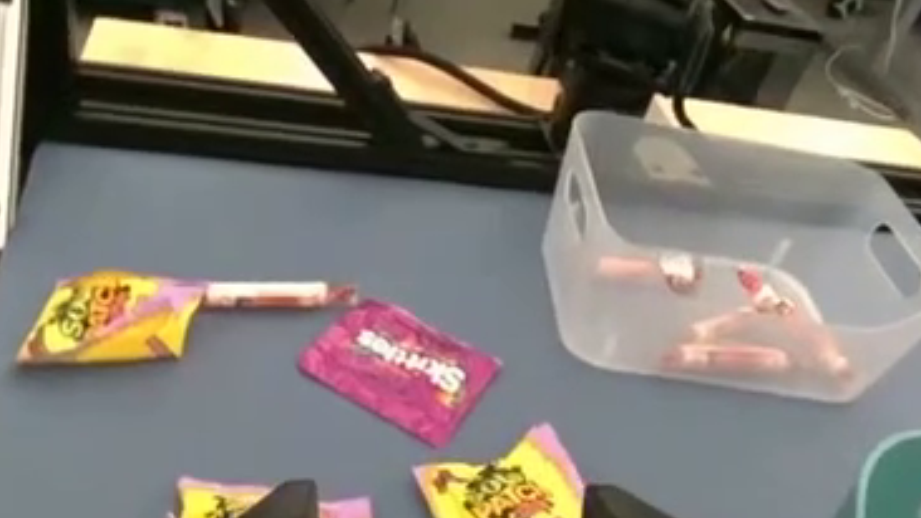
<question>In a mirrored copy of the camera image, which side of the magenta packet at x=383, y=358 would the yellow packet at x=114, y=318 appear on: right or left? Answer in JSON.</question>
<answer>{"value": "right"}</answer>
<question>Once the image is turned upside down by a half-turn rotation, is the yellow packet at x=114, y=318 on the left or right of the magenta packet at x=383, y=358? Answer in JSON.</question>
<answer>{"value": "right"}</answer>
